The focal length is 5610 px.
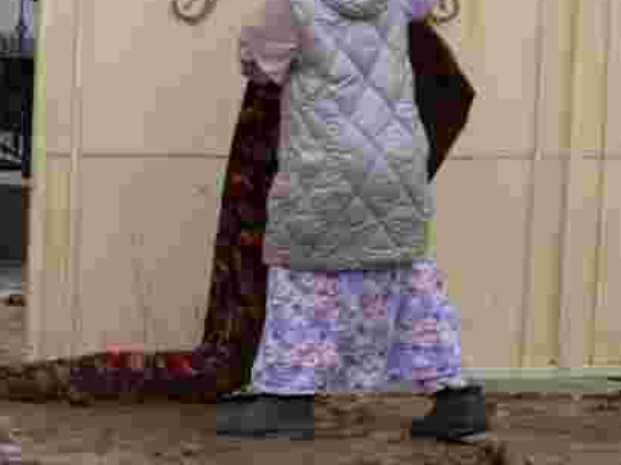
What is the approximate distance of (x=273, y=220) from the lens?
16496mm

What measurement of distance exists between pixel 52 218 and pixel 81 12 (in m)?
0.66

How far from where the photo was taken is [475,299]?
1838 cm

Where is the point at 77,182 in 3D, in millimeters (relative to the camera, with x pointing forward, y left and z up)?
(17740, 739, 159)

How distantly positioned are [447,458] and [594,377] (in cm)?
242

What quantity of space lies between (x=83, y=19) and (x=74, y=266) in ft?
2.60

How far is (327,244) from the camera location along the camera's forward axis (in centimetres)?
1641

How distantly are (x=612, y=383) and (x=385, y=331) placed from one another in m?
2.11

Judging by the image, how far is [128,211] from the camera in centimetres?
1781

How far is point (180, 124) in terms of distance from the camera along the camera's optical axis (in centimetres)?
1781

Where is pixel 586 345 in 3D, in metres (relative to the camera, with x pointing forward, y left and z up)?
(18.55, -0.91, -0.37)

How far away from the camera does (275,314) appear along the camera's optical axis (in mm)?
16585

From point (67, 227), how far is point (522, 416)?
5.17 ft

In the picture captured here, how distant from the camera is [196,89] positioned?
17.8 metres

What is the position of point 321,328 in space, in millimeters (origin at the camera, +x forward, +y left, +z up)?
(16571, -32, -284)

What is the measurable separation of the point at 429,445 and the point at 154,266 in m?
1.57

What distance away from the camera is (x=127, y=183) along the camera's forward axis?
58.3 ft

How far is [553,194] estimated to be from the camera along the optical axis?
724 inches
